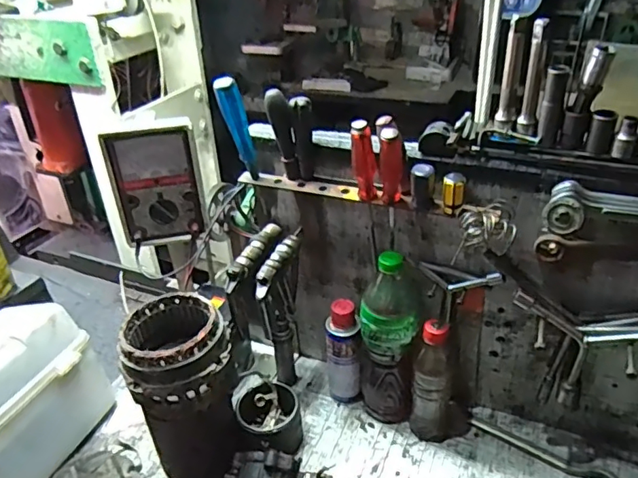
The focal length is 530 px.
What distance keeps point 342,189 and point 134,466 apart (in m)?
0.479

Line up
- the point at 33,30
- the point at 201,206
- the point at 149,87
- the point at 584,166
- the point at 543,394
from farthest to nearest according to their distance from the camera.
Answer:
the point at 149,87, the point at 33,30, the point at 201,206, the point at 543,394, the point at 584,166

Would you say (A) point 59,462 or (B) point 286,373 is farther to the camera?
(B) point 286,373

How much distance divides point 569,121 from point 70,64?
0.897 meters

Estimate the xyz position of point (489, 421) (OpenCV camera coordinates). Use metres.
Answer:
(0.245, 0.263, 0.766)

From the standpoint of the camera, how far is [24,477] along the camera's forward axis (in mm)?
685

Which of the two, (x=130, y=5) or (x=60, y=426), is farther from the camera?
(x=130, y=5)

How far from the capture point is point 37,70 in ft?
3.596

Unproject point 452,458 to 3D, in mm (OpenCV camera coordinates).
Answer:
(182, 298, 724)

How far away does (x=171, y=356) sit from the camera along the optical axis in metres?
0.594

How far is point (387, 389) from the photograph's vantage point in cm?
75.1

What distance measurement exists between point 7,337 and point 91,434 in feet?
0.618

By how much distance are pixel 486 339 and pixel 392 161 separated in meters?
0.300

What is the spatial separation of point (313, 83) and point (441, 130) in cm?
230.1

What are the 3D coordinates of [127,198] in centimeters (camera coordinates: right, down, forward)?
(-26.8, -5.7, 74.6)

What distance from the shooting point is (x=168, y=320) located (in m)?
0.690

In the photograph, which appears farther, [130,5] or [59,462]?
[130,5]

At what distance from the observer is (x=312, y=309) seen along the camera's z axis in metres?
0.842

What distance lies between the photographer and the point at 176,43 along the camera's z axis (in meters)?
1.260

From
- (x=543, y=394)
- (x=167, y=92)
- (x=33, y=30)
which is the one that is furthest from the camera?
(x=167, y=92)

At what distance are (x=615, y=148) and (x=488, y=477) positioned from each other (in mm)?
443

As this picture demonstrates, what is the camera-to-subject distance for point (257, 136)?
0.693m

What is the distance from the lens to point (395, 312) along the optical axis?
27.31 inches
